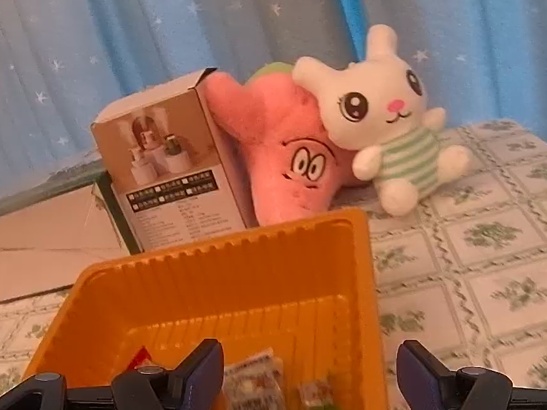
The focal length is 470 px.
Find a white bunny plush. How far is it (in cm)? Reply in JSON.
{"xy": [372, 106], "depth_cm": 44.3}
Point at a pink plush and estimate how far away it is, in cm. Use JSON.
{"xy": [295, 165], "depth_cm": 49.7}
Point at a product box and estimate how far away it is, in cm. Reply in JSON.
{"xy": [181, 182], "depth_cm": 50.7}
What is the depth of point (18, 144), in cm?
93.4
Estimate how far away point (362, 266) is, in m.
0.313
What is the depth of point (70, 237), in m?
0.518
